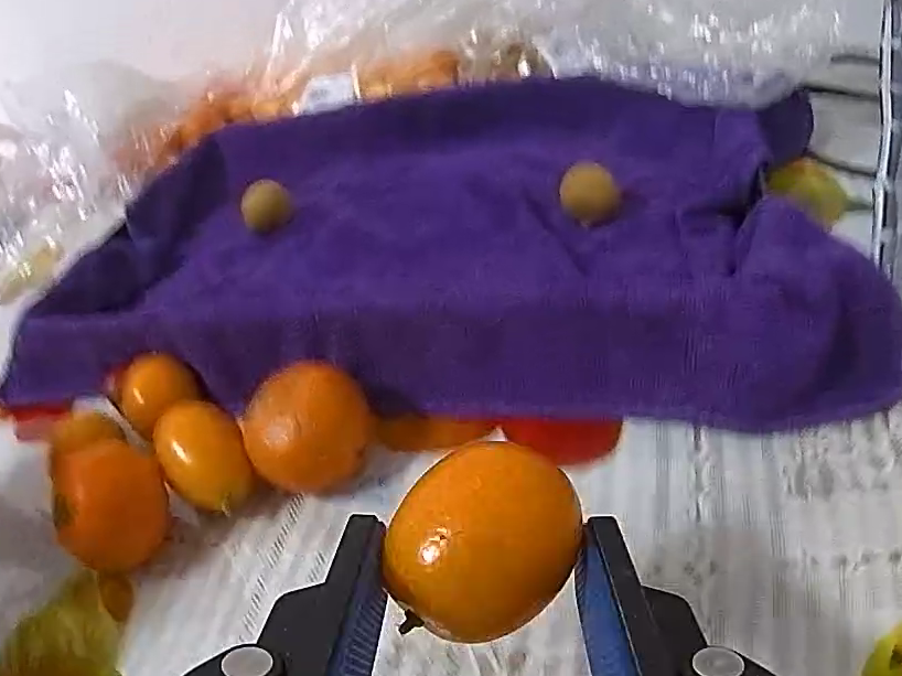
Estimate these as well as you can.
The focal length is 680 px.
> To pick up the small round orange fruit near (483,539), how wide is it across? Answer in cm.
Somewhere near 3.0cm.
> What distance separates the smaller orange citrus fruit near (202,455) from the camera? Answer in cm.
Its depth is about 20.0cm.
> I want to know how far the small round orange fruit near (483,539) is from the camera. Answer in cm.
It's roughly 10.4cm from the lens.
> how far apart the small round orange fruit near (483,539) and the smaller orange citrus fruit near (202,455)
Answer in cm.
It comes to 13.0cm.
